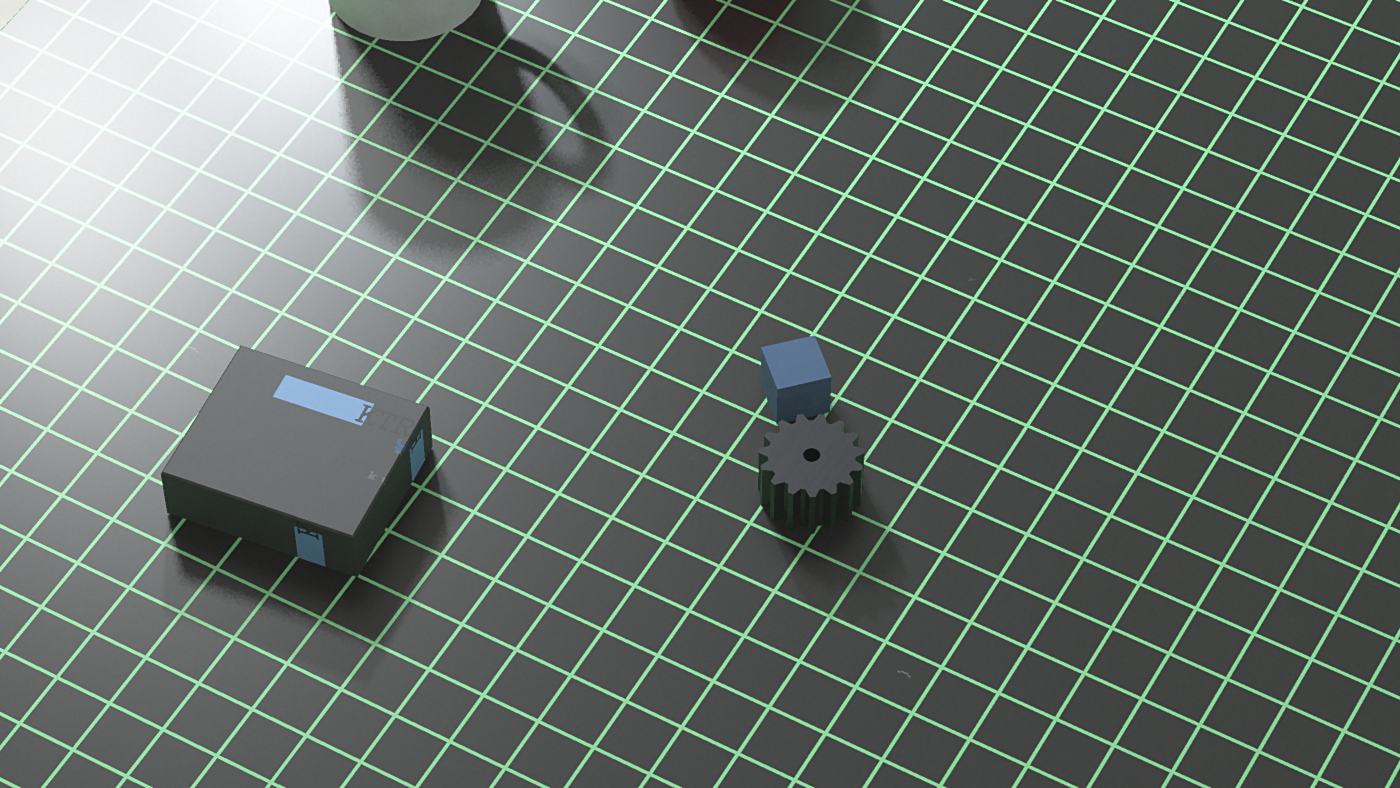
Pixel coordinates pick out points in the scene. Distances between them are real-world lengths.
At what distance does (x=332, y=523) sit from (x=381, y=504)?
25mm

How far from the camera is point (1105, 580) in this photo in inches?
63.12

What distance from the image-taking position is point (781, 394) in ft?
5.37

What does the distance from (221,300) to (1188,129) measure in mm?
413

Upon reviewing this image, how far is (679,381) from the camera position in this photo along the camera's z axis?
5.463ft

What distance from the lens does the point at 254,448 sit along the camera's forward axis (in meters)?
1.61

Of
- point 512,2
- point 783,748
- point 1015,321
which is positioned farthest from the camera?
point 512,2

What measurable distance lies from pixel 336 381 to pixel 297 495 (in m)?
0.06

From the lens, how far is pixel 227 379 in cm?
163.1

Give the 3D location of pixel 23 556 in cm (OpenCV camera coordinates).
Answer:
(-26.3, 6.3, 161.0)

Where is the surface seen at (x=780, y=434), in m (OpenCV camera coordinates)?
(0.031, 0.016, 1.618)

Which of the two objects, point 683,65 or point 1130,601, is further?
point 683,65

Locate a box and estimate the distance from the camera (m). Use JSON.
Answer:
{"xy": [297, 460], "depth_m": 1.606}

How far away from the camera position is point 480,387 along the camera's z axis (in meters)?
1.66

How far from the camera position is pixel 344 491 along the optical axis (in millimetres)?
1596

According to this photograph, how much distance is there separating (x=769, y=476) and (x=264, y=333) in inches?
8.77

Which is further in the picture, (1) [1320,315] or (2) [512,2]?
(2) [512,2]

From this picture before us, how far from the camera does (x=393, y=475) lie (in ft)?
5.27
